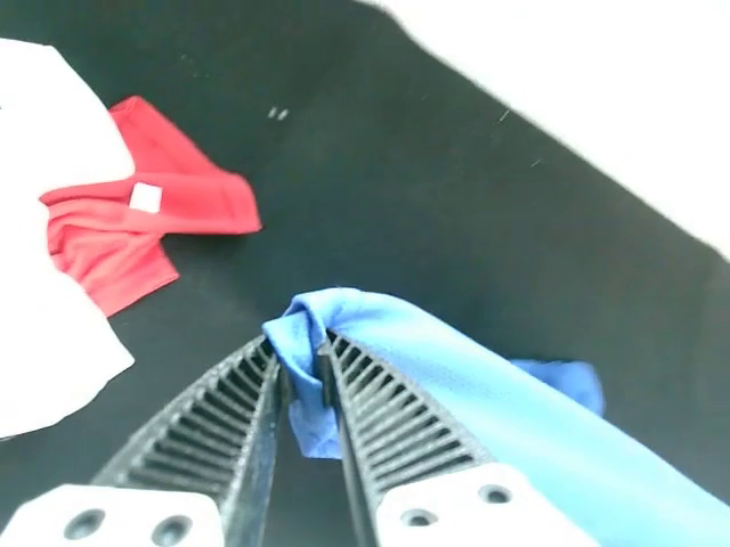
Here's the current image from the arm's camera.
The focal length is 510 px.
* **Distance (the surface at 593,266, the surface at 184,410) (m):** 0.40
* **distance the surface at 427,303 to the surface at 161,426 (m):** 0.34
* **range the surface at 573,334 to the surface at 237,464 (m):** 0.36
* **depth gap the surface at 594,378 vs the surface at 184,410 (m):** 0.29
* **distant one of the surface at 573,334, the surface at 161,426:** surface at 573,334
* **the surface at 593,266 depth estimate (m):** 0.42
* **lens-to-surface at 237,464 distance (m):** 0.09
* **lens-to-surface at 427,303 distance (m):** 0.42
